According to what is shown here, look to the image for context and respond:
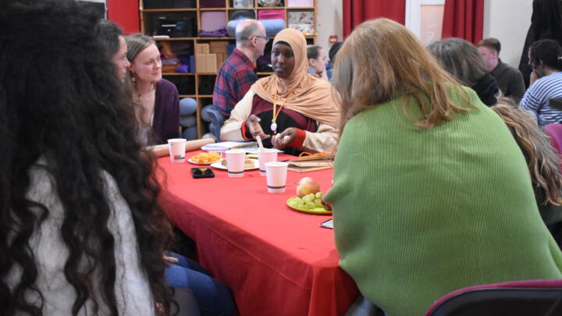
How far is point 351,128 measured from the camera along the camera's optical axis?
4.24 ft

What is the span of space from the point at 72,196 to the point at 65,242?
0.07m

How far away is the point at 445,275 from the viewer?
3.82 feet

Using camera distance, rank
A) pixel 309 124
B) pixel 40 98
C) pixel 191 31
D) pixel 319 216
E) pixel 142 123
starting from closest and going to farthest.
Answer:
pixel 40 98 < pixel 142 123 < pixel 319 216 < pixel 309 124 < pixel 191 31

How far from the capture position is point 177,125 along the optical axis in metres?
3.35

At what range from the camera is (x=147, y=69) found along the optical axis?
3.12 meters

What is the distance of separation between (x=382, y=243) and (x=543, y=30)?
579cm

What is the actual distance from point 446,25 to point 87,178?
6.43 metres

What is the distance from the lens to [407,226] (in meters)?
1.17

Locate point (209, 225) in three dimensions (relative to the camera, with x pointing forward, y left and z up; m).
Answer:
(1.67, 0.23, -0.22)

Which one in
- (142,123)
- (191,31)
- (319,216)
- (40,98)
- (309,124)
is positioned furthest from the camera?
(191,31)

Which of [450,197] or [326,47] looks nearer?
[450,197]

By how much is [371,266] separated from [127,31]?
5.80 meters

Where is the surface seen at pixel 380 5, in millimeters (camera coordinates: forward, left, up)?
(6562, -1245, 1904)

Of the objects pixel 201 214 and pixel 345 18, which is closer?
pixel 201 214

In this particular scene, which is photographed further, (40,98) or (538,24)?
(538,24)

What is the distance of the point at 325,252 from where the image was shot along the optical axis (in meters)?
1.32

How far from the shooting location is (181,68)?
21.9ft

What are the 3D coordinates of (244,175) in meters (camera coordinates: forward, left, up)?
(2.25, 0.16, -0.07)

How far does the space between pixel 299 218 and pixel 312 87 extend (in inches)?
70.4

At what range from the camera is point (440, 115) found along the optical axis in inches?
49.1

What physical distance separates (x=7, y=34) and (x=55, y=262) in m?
0.37

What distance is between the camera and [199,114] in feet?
22.1
